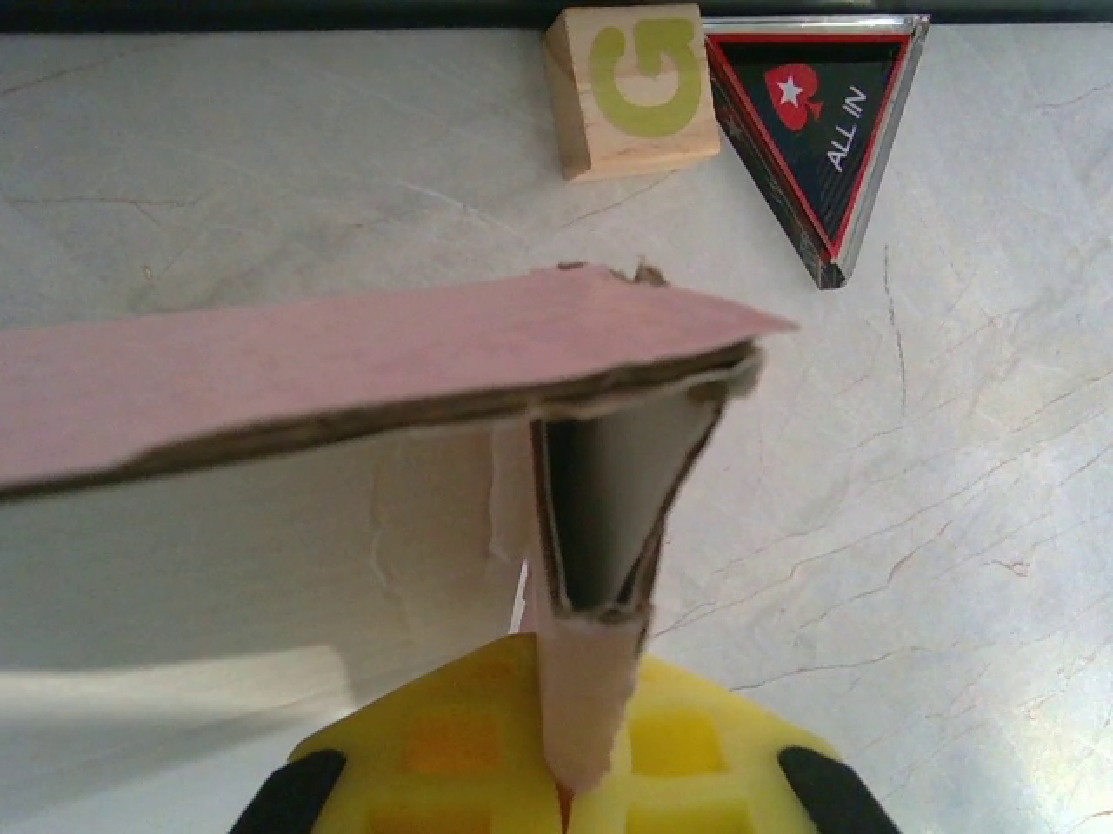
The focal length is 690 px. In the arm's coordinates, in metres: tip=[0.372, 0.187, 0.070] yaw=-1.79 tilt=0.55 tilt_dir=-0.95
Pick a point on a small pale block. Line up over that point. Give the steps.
Small pale block: pixel (628, 68)
Going straight down, the gripper lands at: (462, 575)
Error right in the picture ≈ 0.030 m
Error up in the picture ≈ 0.100 m
Picture right, in the arm's axes = (cos(yaw), sin(yaw)) = (cos(-1.79), sin(-1.79)) = (-0.217, -0.976)
Picture up, in the arm's axes = (-sin(yaw), cos(yaw)) = (0.976, -0.217)
Move = error right × picture right + error up × picture up = 0.030 × (-0.217, -0.976) + 0.100 × (0.976, -0.217) = (0.091, -0.051) m
Target = tip + move = (0.372, 0.187) + (0.091, -0.051) = (0.463, 0.136) m
Distance to move = √(0.091² + (-0.051)²) = 0.104 m
Lined up before the move (within 0.02 m)? 0.104 ≥ 0.02, so no
